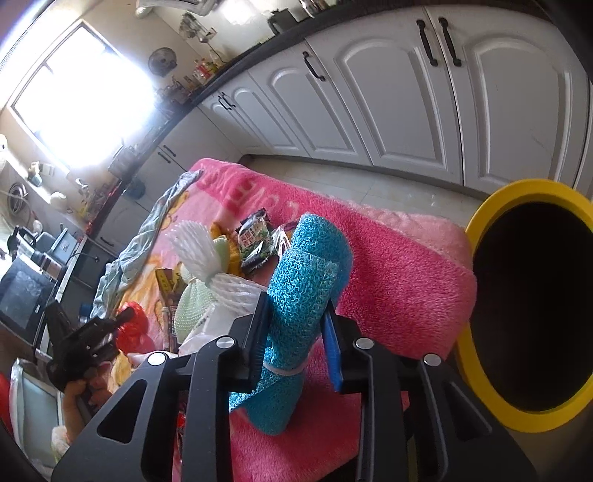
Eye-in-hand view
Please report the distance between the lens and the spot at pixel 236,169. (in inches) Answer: Depth: 16.2 inches.
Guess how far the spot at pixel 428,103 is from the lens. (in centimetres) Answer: Looks like 45.1 centimetres.
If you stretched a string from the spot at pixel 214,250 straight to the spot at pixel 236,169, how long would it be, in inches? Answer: About 9.2 inches, straight-line.
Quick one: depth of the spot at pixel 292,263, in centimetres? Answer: I'd say 11.8 centimetres.
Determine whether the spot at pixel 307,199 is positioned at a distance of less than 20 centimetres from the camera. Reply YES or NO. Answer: NO
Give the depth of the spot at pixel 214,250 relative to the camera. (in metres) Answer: Its depth is about 0.233 metres.
